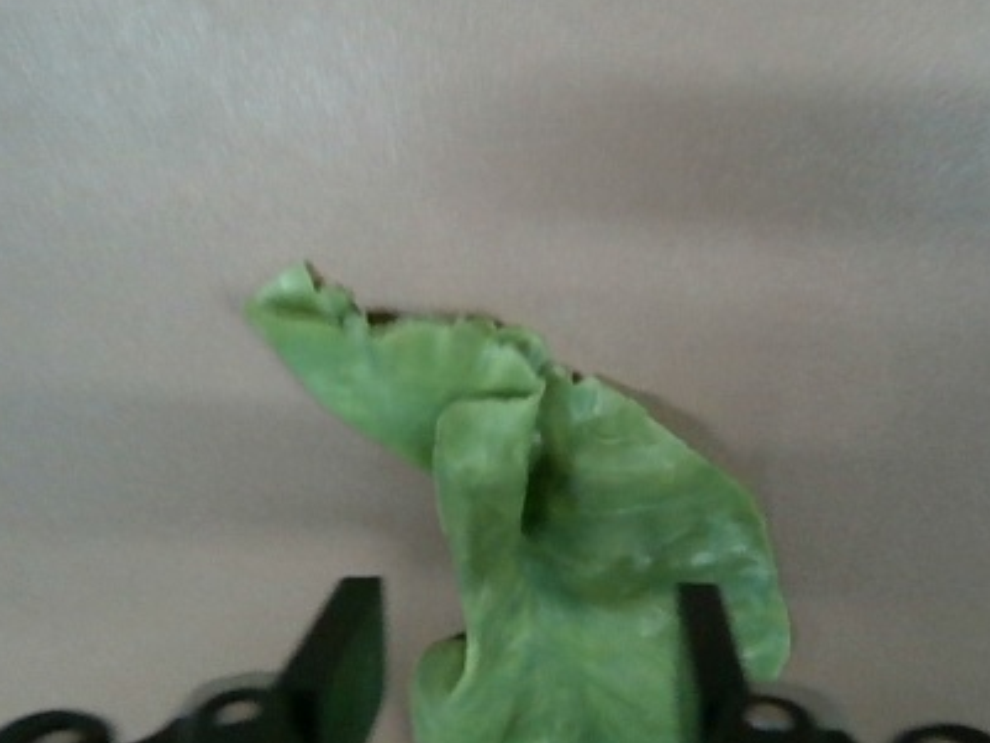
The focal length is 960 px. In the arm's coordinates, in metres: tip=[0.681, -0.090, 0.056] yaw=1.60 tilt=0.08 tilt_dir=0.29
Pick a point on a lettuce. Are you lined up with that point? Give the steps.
Lettuce: at (576, 509)
Where the gripper would land: (536, 545)
Gap right in the picture ≈ 0.009 m
Gap up in the picture ≈ 0.009 m
Picture right, in the arm's axes = (cos(yaw), sin(yaw)) = (cos(1.60), sin(1.60)) = (-0.029, 1.000)
Picture up, in the arm's axes = (-sin(yaw), cos(yaw)) = (-1.000, -0.029)
Move = gap right × picture right + gap up × picture up = 0.009 × (-0.029, 1.000) + 0.009 × (-1.000, -0.029) = (-0.009, 0.009) m
New position = tip + move = (0.681, -0.090) + (-0.009, 0.009) = (0.672, -0.081) m
Distance to move = √((-0.009)² + 0.009²) = 0.013 m
Lined up (within 0.02 m)? 0.013 < 0.02, so yes
